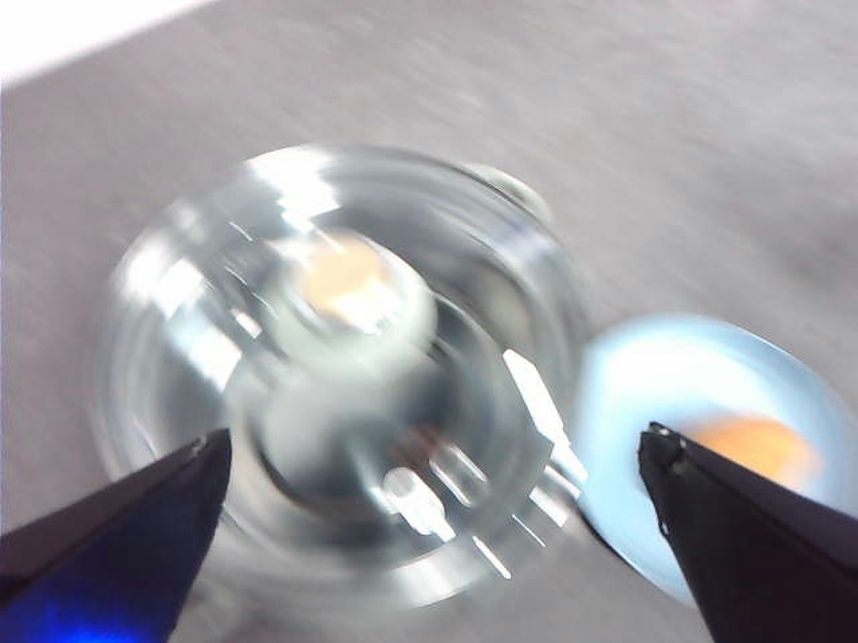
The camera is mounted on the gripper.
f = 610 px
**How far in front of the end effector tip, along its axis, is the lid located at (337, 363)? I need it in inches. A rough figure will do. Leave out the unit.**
5

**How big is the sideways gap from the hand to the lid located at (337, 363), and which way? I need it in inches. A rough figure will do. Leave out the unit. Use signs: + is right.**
-2

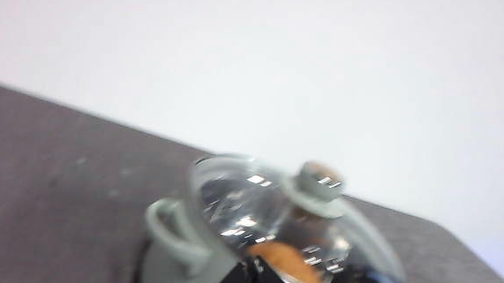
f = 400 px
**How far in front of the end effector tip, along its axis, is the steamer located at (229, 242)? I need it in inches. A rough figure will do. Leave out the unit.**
6

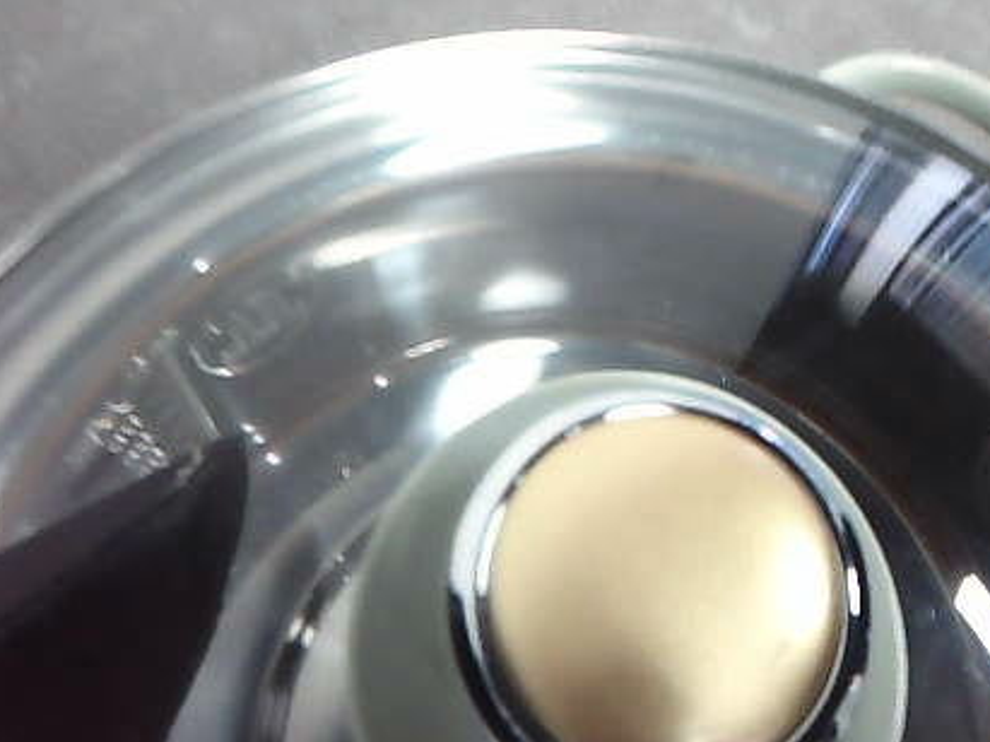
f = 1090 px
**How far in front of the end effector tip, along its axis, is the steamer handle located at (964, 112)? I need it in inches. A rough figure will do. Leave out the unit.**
5

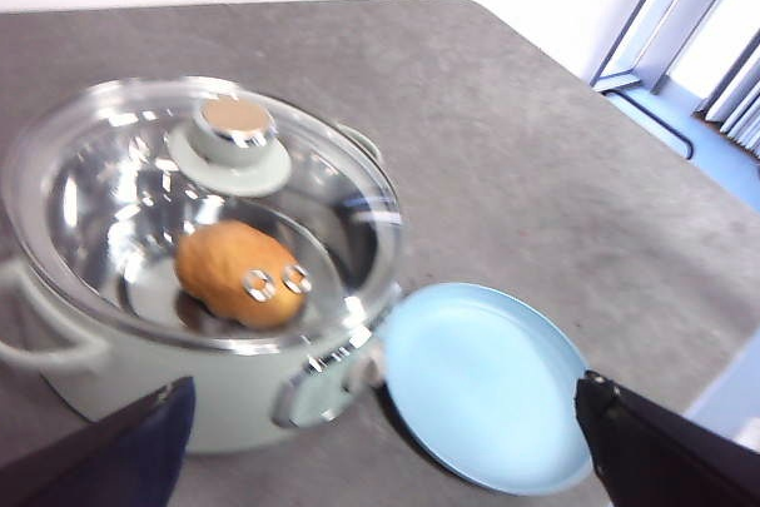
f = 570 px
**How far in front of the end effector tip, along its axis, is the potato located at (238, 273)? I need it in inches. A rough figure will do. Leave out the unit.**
9

